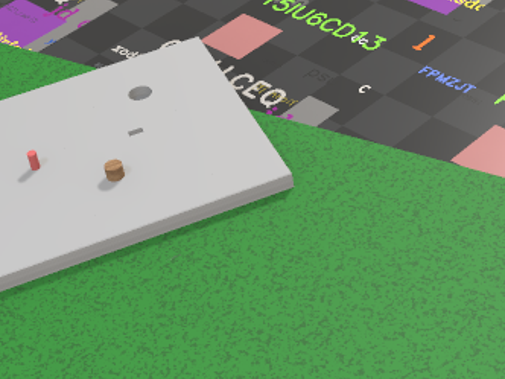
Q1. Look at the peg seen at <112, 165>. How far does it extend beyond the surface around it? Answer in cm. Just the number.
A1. 0.7

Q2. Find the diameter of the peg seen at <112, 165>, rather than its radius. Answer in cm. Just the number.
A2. 0.9

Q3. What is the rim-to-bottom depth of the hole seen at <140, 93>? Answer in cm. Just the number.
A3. 0.6

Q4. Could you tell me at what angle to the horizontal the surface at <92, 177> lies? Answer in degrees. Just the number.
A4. 0

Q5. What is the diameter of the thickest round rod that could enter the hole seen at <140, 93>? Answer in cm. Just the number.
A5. 1.3

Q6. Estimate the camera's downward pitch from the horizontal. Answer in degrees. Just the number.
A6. 39

